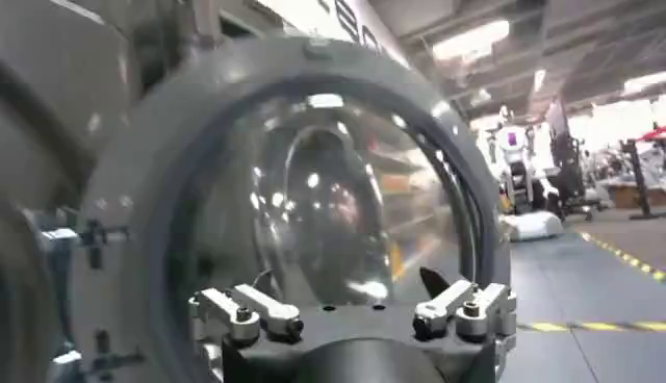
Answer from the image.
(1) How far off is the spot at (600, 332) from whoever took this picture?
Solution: 138.8 centimeters
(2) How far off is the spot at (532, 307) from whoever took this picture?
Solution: 183.2 centimeters
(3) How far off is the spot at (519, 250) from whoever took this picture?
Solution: 369.3 centimeters
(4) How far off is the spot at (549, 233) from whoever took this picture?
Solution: 418.2 centimeters
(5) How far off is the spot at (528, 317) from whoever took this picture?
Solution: 168.0 centimeters
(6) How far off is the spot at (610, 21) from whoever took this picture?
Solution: 573.1 centimeters
